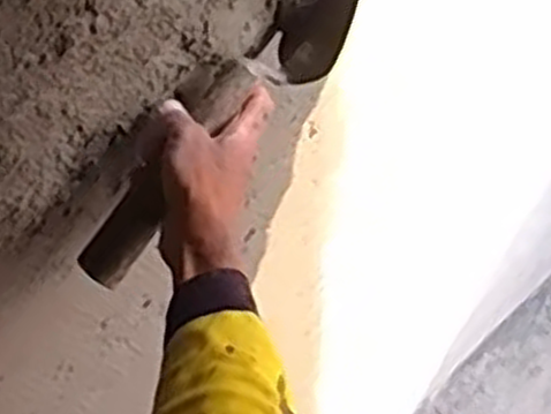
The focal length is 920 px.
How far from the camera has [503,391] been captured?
2.219 meters

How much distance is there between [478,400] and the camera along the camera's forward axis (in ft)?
7.200

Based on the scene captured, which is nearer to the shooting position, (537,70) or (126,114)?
(126,114)

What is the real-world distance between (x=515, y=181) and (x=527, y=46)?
25.1 centimetres

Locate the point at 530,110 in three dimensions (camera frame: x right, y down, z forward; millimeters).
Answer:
(444, -172, 1642)

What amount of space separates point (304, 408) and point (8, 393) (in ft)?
1.941

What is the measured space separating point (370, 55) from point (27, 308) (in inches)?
46.98

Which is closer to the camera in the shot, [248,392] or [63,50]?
[248,392]

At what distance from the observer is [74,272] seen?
70.5 centimetres

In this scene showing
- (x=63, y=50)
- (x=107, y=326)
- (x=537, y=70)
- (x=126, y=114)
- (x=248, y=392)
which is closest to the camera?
(x=248, y=392)

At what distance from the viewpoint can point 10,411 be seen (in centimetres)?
77.8

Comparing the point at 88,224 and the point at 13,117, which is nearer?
the point at 13,117

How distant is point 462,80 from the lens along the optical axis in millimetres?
1700

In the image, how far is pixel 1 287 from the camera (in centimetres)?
64.9

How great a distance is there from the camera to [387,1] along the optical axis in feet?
5.635

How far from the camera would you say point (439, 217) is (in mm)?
1809

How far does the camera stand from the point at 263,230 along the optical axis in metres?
0.913

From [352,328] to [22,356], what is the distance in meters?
1.241

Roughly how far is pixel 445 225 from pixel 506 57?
35.3 cm

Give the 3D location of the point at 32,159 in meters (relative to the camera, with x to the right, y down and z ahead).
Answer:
(-0.152, -0.029, 0.567)

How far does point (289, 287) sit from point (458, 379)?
1.249 meters

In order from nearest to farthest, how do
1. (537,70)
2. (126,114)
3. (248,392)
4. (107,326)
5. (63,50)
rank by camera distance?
1. (248,392)
2. (63,50)
3. (126,114)
4. (107,326)
5. (537,70)

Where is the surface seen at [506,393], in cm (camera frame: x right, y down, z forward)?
(52.1, 41.7, 221.2)
